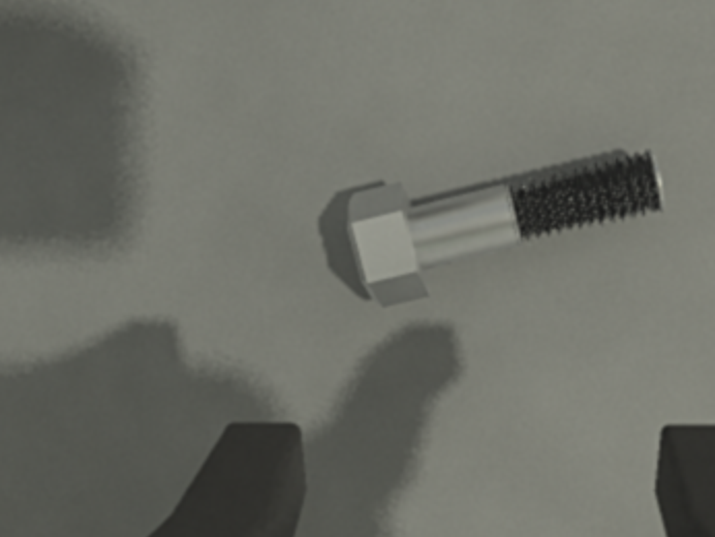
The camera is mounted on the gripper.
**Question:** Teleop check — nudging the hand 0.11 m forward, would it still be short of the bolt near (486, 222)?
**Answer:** no

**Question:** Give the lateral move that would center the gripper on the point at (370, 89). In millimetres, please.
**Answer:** left 21 mm

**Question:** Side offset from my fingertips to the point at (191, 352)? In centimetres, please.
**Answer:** left 5.8 cm

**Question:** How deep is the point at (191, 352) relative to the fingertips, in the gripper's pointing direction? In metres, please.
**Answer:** about 0.077 m

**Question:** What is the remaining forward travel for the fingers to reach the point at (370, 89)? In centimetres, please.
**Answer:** about 9.2 cm

